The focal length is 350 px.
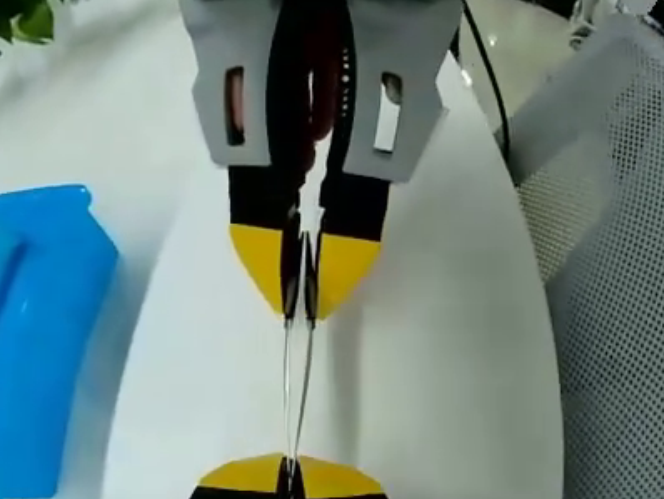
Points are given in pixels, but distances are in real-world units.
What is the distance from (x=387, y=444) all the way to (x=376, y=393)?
0.02 meters

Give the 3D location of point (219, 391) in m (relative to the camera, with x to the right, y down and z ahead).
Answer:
(-0.051, 0.064, 0.145)

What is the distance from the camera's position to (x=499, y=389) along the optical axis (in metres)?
0.15

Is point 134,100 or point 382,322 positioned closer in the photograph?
point 382,322

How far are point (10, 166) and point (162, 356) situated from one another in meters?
0.30

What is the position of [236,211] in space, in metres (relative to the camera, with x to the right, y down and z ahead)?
(-0.034, -0.014, 0.121)

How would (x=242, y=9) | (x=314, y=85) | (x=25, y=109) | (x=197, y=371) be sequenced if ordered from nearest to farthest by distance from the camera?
(x=242, y=9) < (x=314, y=85) < (x=197, y=371) < (x=25, y=109)

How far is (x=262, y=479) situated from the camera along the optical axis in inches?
3.04

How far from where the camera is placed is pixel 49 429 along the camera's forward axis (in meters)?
0.11

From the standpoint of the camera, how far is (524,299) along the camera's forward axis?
0.17 m

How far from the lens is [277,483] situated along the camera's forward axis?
3.02 inches

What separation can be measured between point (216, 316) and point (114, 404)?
0.07 m

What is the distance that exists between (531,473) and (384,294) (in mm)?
120

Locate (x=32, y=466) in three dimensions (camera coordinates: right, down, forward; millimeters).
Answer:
(-135, 97, 93)

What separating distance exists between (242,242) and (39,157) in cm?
28.7

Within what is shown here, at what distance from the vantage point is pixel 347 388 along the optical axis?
149mm

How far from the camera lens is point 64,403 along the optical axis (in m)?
0.13

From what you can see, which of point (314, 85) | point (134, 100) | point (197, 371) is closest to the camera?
point (314, 85)

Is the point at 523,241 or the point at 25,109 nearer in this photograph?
the point at 523,241

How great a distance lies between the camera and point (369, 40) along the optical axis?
0.09 meters

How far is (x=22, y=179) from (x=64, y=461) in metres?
0.26

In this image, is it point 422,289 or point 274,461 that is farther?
point 422,289

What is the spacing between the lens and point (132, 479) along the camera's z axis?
0.384ft
